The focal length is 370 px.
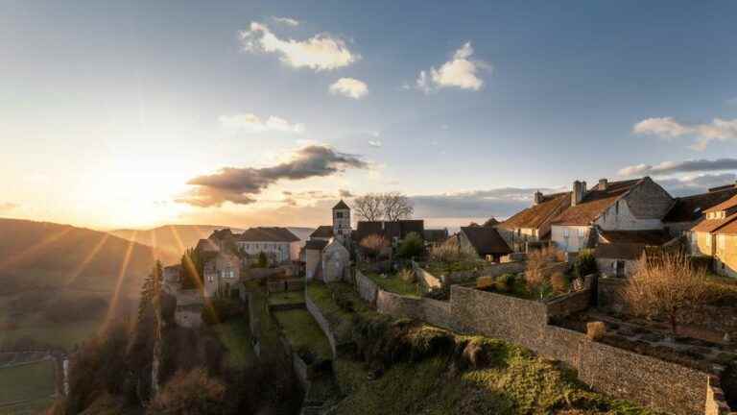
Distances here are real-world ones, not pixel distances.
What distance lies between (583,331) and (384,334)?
1127 cm

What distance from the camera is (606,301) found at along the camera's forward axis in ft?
64.2

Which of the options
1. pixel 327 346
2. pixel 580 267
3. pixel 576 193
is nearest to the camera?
pixel 580 267

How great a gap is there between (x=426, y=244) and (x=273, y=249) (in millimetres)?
30664

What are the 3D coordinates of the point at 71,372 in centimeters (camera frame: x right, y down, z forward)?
(-3684, 2041, 4528)

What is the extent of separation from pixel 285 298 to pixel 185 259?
14.6m

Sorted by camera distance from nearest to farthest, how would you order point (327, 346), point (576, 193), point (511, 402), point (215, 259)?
point (511, 402), point (327, 346), point (576, 193), point (215, 259)

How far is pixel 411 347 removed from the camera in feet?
68.1

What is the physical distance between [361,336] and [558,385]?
44.2ft

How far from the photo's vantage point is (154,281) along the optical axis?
46562 millimetres

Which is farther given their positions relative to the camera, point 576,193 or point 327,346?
point 576,193

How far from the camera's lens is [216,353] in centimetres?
3238

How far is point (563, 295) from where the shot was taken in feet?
63.0

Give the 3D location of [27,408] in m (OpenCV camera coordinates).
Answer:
(-49.79, 29.34, 53.28)

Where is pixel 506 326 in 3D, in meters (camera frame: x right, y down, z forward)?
(7.13, 6.13, 18.89)

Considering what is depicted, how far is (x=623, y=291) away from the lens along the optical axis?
731 inches

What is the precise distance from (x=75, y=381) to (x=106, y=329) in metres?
8.22

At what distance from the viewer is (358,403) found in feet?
66.5

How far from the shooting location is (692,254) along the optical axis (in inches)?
935

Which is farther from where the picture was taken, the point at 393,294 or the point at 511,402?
the point at 393,294

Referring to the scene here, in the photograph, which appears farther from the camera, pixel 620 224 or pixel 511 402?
pixel 620 224

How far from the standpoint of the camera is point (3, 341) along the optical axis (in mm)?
78438

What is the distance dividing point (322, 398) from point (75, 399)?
37027 mm
